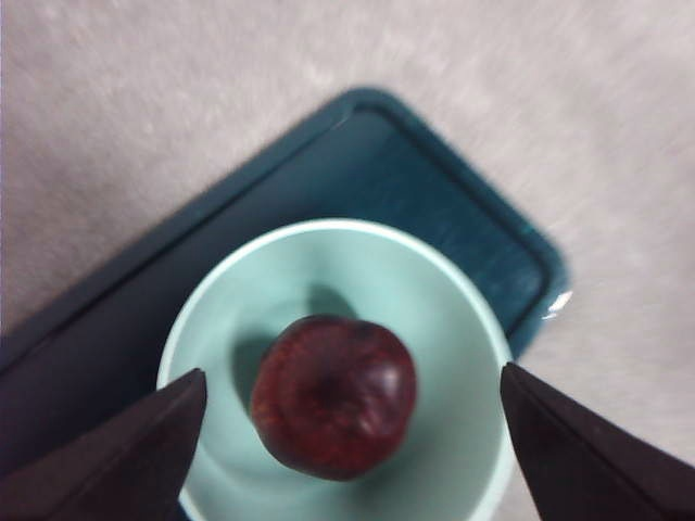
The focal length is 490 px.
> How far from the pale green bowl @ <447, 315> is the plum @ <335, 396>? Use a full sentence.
The segment joining the plum @ <335, 396> and the pale green bowl @ <447, 315> has a length of 6.2 cm.
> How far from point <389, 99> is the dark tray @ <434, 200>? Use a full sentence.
The segment joining the dark tray @ <434, 200> and point <389, 99> has a length of 6.8 cm.
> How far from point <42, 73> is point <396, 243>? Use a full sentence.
The segment joining point <396, 243> and point <42, 73> has a length of 20.5 cm.
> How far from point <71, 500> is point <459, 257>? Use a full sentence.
The segment joining point <459, 257> and point <71, 500> has a length of 21.8 cm.
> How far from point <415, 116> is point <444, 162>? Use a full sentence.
The segment joining point <444, 162> and point <415, 116> has a length of 3.3 cm.
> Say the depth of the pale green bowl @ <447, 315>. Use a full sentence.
Relative to the camera, the pale green bowl @ <447, 315> sits at a depth of 20.8 cm.
